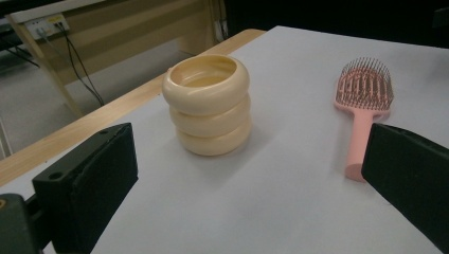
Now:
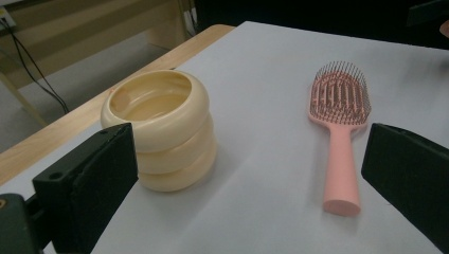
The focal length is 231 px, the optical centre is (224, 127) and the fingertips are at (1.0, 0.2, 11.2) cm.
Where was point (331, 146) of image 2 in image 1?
[354, 127]
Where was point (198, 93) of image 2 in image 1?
[241, 73]
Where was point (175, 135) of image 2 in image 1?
[220, 103]
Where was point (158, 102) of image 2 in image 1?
[203, 82]
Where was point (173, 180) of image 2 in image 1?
[213, 145]
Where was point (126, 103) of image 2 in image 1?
[180, 79]
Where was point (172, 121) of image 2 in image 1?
[218, 91]
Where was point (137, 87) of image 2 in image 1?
[188, 68]
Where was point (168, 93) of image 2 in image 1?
[213, 75]
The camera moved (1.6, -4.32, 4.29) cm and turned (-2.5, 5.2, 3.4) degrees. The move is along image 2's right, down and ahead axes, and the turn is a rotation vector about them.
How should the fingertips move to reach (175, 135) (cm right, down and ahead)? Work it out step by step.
In image 1: (220, 103)
Lens distortion: small
Without the rotation = (220, 103) rotated by (2.5, -5.2, -3.4) degrees = (197, 93)
Parallax in y = 93 - 135 = -42 px
Pixels from centre = 93 - 127 = -34 px
Depth = (focal length * move down - pixels from centre * move ahead) / parallax = (231 * (-4.32) - (-34) * 4.29) / (-42) = (-997.92 - (-145.86)) / (-42) = -852.06 / (-42) = 20.3 cm
Right of the camera = (x - centre x) * depth / focal length = (175 - 224) * 20.3 / 231 = -4.3 cm
Down from the camera = (y - centre y) * depth / focal length = (135 - 127) * 20.3 / 231 = 0.7 cm
Offset = (right, down, depth) - fingertips = (-4.3, 0.7, 20.3) - (1.0, 0.2, 11.2) = (-5.3, 0.5, 9.1) cm
Would closing now pinch that exact spot? no
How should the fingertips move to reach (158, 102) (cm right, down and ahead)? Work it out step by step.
In image 1: (203, 82)
Lens distortion: small
Without the rotation = (203, 82) rotated by (2.5, -5.2, -3.4) degrees = (178, 73)
Parallax in y = 73 - 102 = -29 px
Pixels from centre = 73 - 127 = -54 px
Depth = (focal length * move down - pixels from centre * move ahead) / parallax = (231 * (-4.32) - (-54) * 4.29) / (-29) = (-997.92 - (-231.66)) / (-29) = -766.26 / (-29) = 26.4 cm
Right of the camera = (x - centre x) * depth / focal length = (158 - 224) * 26.4 / 231 = -7.5 cm
Down from the camera = (y - centre y) * depth / focal length = (102 - 127) * 26.4 / 231 = -2.9 cm
Offset = (right, down, depth) - fingertips = (-7.5, -2.9, 26.4) - (1.0, 0.2, 11.2) = (-8.5, -3.1, 15.2) cm
Would closing now pinch that exact spot? no
